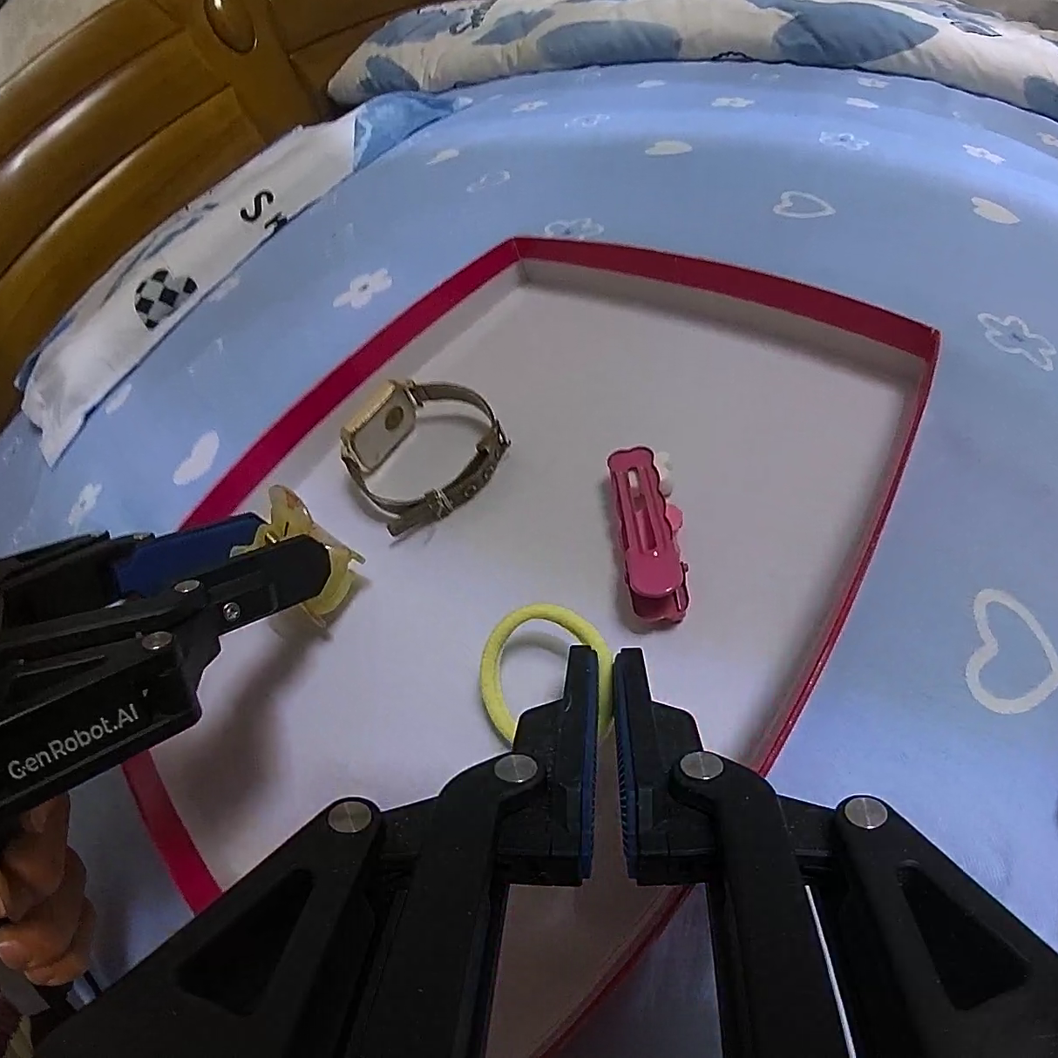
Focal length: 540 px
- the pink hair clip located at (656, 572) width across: 0.6in.
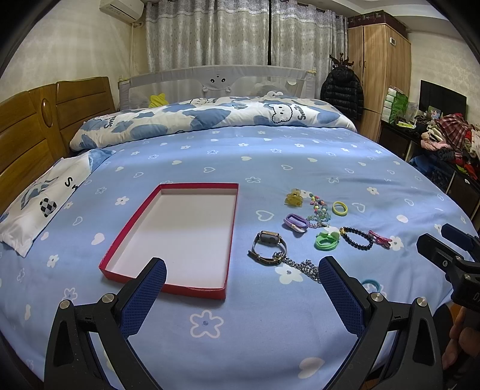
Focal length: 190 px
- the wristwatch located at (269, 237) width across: 2.5in.
